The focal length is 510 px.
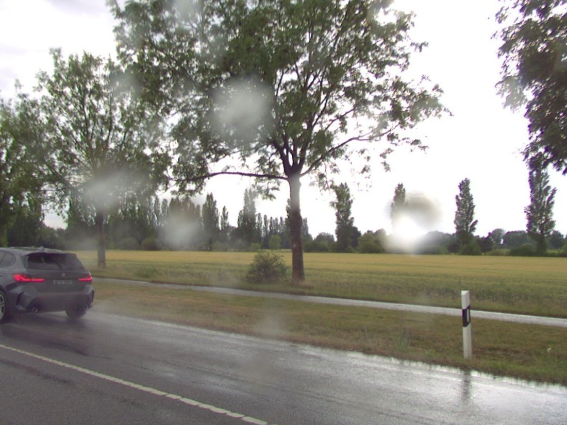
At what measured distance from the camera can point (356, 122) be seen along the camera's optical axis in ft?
68.8

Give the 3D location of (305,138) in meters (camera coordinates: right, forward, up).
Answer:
(0.57, 14.65, 2.00)

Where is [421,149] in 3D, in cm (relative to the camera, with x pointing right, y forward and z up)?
(542, 2143, 244)

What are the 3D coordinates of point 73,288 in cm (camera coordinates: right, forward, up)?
(-348, 815, -123)

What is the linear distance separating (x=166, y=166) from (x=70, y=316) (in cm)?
1528

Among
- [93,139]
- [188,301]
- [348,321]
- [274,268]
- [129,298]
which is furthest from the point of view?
[93,139]

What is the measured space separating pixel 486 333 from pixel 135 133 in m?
22.7

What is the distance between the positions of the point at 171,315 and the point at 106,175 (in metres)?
17.4

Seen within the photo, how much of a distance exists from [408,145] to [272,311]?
41.9 ft

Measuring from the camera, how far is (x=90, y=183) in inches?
1082

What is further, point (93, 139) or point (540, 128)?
point (93, 139)

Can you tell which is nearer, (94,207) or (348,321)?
(348,321)

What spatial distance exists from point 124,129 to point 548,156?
19.8 metres

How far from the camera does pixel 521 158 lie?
45.2ft

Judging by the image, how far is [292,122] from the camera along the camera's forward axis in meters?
13.4

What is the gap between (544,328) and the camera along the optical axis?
10.4 meters

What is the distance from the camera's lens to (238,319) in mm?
11535

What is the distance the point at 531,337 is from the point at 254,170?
50.1 feet

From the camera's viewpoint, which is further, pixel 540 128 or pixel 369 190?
pixel 369 190

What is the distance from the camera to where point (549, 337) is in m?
9.57

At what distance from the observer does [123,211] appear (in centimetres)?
2884

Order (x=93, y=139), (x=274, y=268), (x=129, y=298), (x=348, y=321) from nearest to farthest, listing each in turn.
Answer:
(x=129, y=298), (x=348, y=321), (x=274, y=268), (x=93, y=139)

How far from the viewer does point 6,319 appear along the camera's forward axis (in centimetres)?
891
